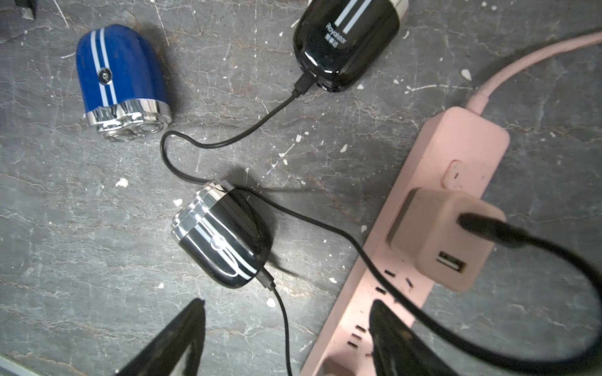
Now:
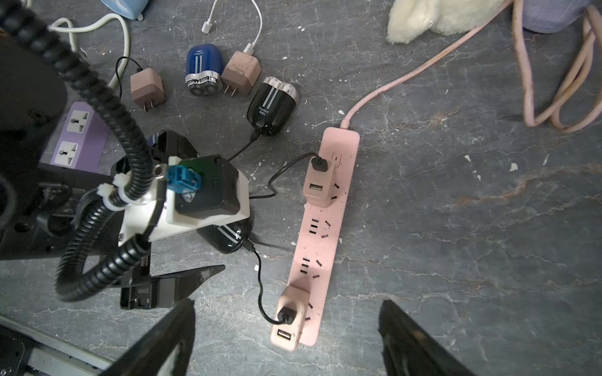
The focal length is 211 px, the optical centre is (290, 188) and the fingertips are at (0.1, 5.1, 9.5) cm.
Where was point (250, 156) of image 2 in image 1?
[283, 120]
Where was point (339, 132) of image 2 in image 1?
[477, 123]
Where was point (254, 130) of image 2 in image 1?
[303, 74]
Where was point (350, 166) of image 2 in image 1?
[476, 195]
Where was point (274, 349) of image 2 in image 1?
out of view
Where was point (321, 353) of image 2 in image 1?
out of view
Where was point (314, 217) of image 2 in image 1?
[389, 267]
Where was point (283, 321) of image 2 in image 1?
out of view
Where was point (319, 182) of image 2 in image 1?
[462, 255]
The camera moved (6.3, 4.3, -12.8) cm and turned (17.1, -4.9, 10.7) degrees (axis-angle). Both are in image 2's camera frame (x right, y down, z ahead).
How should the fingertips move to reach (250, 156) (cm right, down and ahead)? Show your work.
Same point in image 1: (283, 120)
Lens distortion: small
With the camera's turn undone = (283, 120) rotated by (-17.1, 4.9, -10.7) degrees = (295, 186)
Parallax in x = 295 − 250 = 45 px
Pixels from centre = 295 − 290 = 5 px
Depth = (focal length × move right − pixels from centre × move ahead) ÷ parallax = (211 × 6.3 − 5 × (-12.8)) ÷ 45 = (1329.3 − (-64)) ÷ 45 = 1393.3 ÷ 45 = 31.0 cm
Right of the camera ≈ -5.8 cm
Down from the camera ≈ -4.3 cm
Offset = (right, down, depth) − fingertips = (-5.8, -4.3, 31.0) − (0.1, 5.1, 9.5) = (-5.9, -9.4, 21.5) cm
Between the fingers? no
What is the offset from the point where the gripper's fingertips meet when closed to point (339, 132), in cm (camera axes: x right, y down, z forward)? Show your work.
Same point in image 1: (477, 123)
Lens distortion: small
With the camera's turn undone = (477, 123) rotated by (-17.1, 4.9, -10.7) degrees = (486, 150)
Parallax in x = 486 − 339 = 147 px
Pixels from centre = 486 − 290 = 196 px
Depth = (focal length × move right − pixels from centre × move ahead) ÷ parallax = (211 × 6.3 − 196 × (-12.8)) ÷ 147 = (1329.3 − (-2508.8)) ÷ 147 = 3838.1 ÷ 147 = 26.1 cm
Right of the camera ≈ 6.1 cm
Down from the camera ≈ -6.5 cm
Offset = (right, down, depth) − fingertips = (6.1, -6.5, 26.1) − (0.1, 5.1, 9.5) = (6.0, -11.6, 16.6) cm
Between the fingers? no
